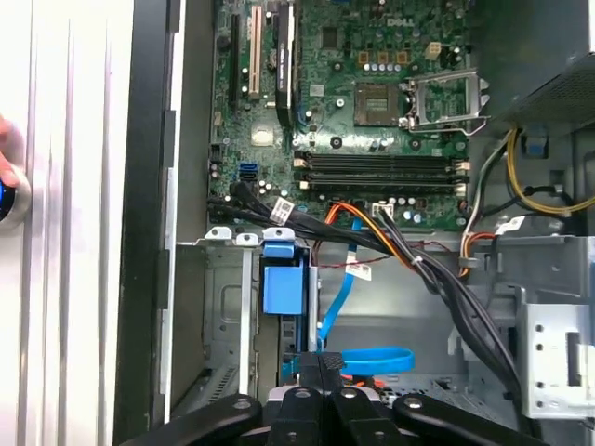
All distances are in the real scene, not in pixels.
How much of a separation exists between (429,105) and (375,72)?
0.061 meters

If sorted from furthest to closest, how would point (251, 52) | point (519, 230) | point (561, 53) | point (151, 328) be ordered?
point (251, 52) → point (519, 230) → point (561, 53) → point (151, 328)

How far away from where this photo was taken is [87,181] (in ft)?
1.230

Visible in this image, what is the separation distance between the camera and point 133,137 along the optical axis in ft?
0.639

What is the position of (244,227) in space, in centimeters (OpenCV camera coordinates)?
(-4.9, 0.0, 35.4)

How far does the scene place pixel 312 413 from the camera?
0.103 metres

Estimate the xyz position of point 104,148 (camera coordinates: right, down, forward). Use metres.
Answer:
(-0.196, -0.081, 0.377)

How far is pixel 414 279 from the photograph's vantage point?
0.362 m

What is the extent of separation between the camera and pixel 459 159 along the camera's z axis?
1.111 ft

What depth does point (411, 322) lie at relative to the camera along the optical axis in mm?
358

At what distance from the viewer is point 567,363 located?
7.71 inches

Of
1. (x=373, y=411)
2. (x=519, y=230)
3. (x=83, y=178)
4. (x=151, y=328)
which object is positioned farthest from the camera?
(x=83, y=178)

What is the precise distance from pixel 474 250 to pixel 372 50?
0.211 metres

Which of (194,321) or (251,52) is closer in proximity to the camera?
(194,321)

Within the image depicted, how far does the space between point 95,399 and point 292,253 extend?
0.297m

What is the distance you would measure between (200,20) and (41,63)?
0.686 feet

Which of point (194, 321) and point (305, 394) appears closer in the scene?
point (305, 394)

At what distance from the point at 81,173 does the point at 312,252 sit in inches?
10.22

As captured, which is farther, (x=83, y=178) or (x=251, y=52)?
(x=83, y=178)

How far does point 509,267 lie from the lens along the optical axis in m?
0.274

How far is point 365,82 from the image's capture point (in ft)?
1.162

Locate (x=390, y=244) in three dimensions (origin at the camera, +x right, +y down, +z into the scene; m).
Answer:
(0.075, 0.014, 0.291)

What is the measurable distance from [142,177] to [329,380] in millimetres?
137
